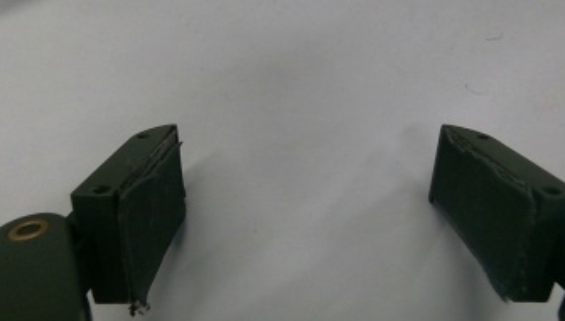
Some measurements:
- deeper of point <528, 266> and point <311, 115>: point <311, 115>
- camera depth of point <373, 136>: 12 centimetres
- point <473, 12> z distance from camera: 14 centimetres
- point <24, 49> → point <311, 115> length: 11 centimetres
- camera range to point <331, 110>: 12 centimetres
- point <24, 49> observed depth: 13 centimetres
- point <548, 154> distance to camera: 11 centimetres
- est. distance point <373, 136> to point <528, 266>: 6 centimetres
